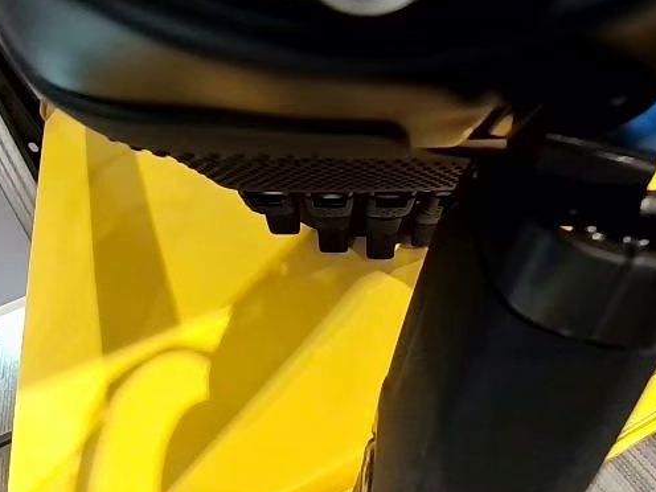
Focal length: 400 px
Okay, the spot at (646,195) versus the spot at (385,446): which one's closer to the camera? In the comparison between the spot at (646,195) and the spot at (385,446), the closer to the camera is the spot at (646,195).
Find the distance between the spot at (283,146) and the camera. The depth at the spot at (283,146) is 6.7 centimetres.
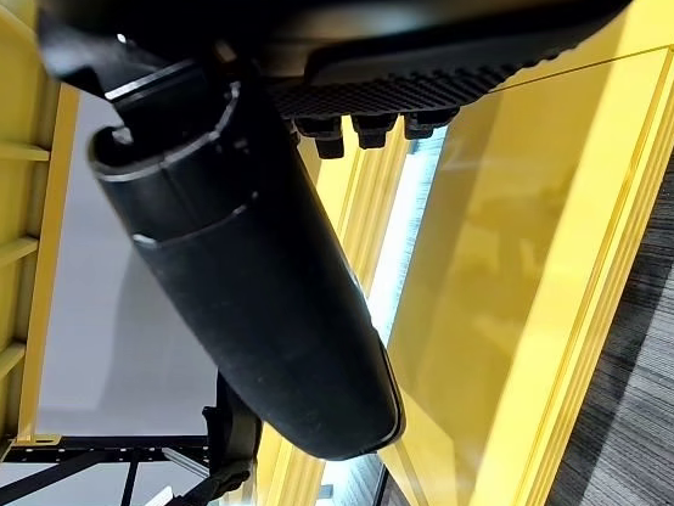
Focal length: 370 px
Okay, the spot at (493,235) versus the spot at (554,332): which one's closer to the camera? In the comparison between the spot at (493,235) and the spot at (554,332), the closer to the camera is the spot at (554,332).
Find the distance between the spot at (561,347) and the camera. The depth at the spot at (561,347) is 50.0 centimetres.
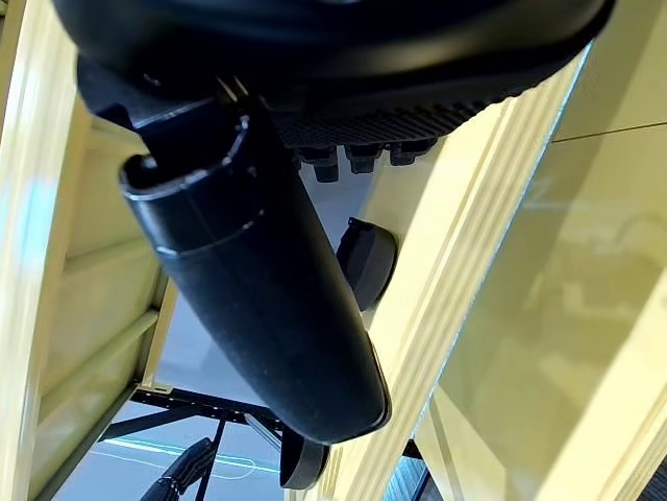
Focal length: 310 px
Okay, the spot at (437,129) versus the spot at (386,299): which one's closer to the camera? In the comparison between the spot at (437,129) and the spot at (386,299), the closer to the camera is the spot at (437,129).
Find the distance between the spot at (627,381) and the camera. The depth at the spot at (627,381) is 43.6 centimetres.
